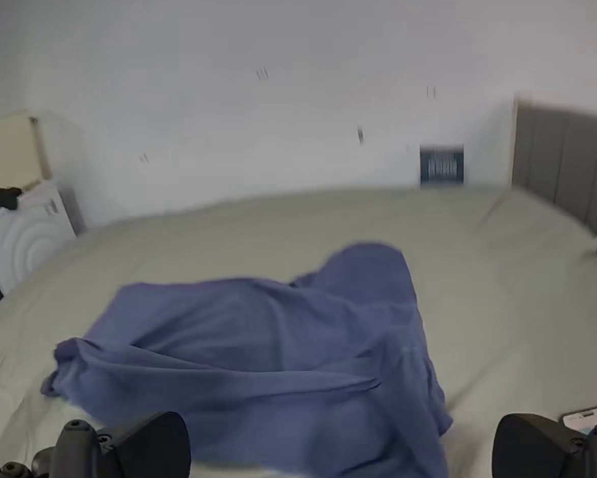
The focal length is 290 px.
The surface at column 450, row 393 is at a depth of 26.0 centimetres.
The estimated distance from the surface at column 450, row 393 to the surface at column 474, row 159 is 100.6 centimetres.
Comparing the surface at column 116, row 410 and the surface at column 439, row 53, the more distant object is the surface at column 439, row 53.
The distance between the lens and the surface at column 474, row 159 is 96.7 centimetres.
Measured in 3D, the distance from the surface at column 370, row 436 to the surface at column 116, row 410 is 33.6 centimetres.
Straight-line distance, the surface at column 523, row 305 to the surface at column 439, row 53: 94.1 centimetres.
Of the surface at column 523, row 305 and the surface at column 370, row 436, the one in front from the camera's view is the surface at column 370, row 436.
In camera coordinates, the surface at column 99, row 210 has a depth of 140.8 centimetres.
